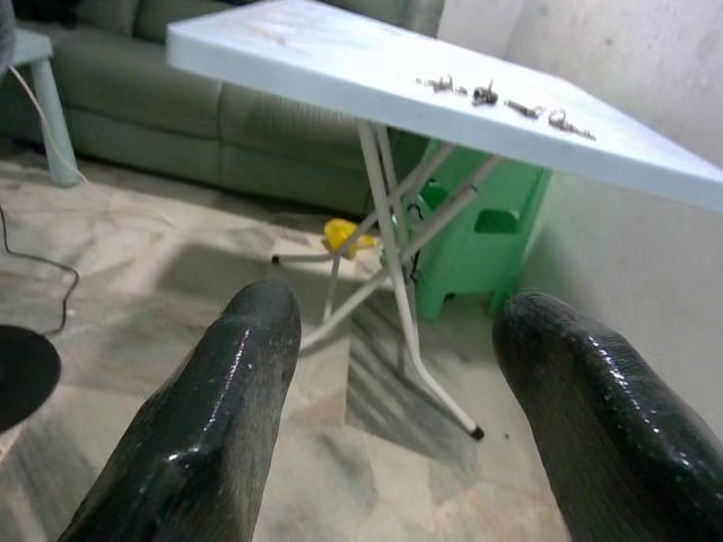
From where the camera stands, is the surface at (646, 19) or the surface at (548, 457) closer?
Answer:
The surface at (548, 457), it seems.
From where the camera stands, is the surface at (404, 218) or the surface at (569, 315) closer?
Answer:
The surface at (569, 315), it seems.
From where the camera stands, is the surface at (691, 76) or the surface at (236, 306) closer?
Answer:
The surface at (236, 306), it seems.
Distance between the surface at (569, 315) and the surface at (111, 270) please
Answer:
About 130.0 centimetres.
